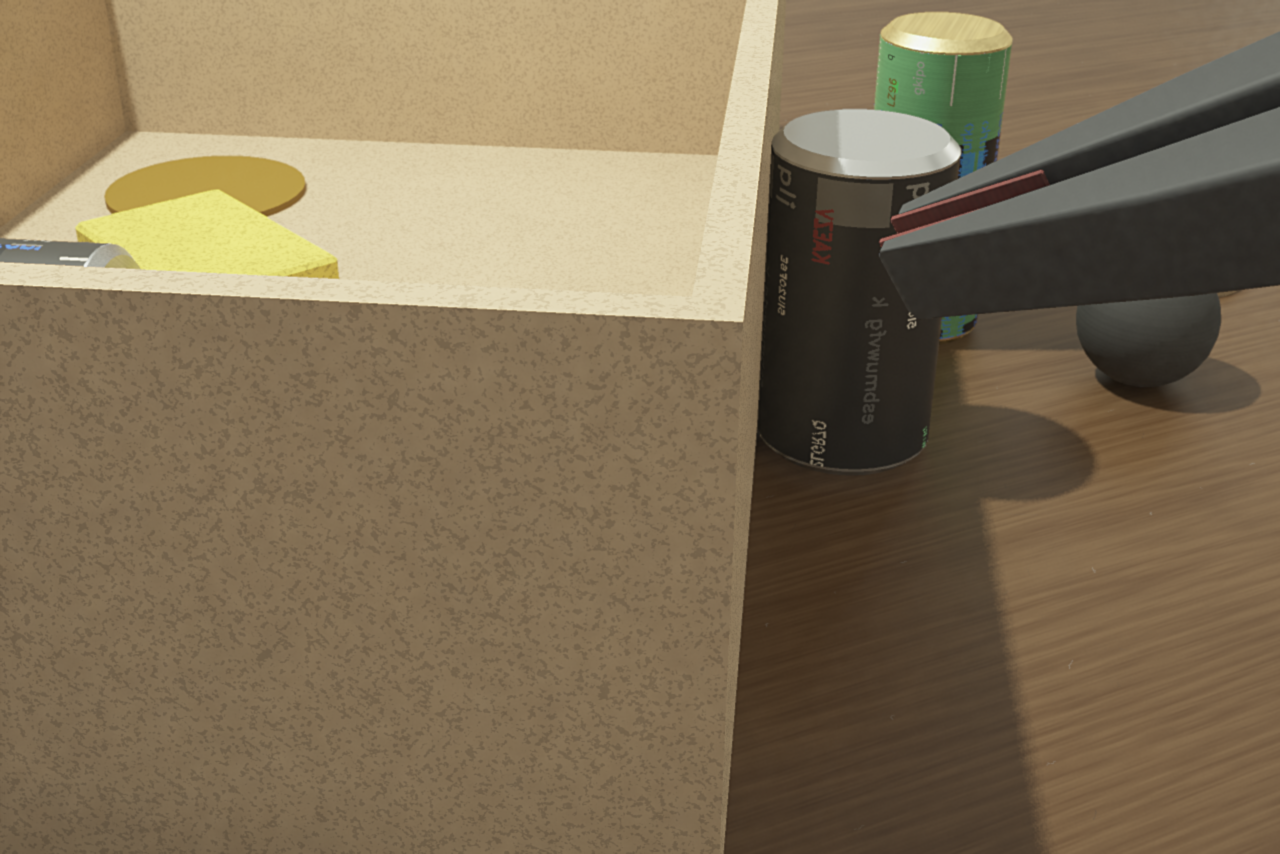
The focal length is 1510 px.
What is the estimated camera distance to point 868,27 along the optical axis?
1.152 meters

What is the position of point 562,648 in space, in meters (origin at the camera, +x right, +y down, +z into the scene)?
(-0.016, 0.047, 0.320)

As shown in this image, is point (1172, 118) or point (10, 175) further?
point (10, 175)

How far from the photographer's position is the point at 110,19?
2.874 feet

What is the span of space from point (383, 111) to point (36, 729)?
0.596 metres

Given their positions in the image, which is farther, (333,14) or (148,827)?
(333,14)

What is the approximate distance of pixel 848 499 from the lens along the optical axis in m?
0.550

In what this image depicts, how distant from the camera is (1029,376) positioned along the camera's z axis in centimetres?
63.8

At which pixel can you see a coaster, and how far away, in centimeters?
[208,173], 83.2 centimeters

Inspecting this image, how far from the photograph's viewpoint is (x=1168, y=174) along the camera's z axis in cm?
24.5

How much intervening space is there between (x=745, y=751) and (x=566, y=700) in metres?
0.118

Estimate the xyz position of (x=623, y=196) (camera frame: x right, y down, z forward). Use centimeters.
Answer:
(-0.9, -12.4, 81.6)

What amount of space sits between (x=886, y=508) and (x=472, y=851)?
0.794ft

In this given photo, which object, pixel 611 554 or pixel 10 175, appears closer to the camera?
pixel 611 554

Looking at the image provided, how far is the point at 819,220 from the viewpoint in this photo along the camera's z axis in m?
0.518

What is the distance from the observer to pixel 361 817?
1.146 feet

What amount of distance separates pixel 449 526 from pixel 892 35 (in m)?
0.380

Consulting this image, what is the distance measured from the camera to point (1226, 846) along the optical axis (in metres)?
0.398
